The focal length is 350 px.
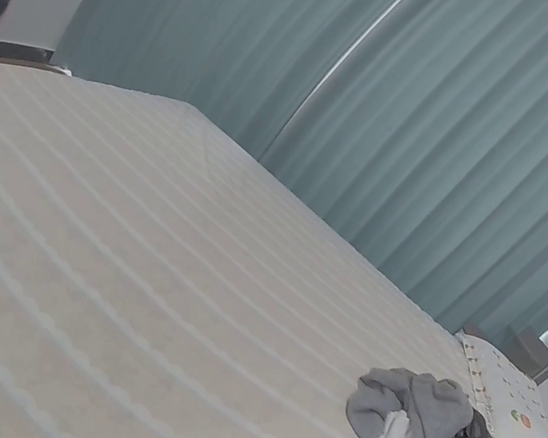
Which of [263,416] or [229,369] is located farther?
[229,369]

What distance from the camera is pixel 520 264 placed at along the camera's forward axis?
139.4 cm

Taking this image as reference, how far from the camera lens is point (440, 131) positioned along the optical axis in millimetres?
1464

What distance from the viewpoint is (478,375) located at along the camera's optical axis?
3.125 feet

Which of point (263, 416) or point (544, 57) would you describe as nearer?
point (263, 416)

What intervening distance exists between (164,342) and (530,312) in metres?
1.756

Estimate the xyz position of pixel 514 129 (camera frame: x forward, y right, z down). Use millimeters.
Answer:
(1341, 1032, -470)

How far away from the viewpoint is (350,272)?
108.3 cm

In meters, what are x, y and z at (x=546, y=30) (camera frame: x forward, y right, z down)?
(1.235, 1.124, -0.966)

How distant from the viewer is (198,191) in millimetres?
867

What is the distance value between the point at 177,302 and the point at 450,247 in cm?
139.4

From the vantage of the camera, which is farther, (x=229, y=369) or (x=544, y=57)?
(x=544, y=57)

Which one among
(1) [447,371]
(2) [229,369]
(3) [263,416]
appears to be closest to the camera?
(3) [263,416]

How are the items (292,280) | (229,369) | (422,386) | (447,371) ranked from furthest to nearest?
(447,371) > (292,280) > (422,386) > (229,369)

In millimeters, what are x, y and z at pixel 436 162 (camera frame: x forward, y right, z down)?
(1487, 713, -287)

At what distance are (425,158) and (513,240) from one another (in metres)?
0.579

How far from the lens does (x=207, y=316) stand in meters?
0.512

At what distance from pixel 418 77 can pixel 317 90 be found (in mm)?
456

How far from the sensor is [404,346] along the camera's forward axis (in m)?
0.862

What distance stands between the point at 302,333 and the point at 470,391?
675mm

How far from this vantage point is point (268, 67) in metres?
1.697

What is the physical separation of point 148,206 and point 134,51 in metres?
1.662

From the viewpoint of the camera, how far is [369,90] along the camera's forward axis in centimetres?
155.4
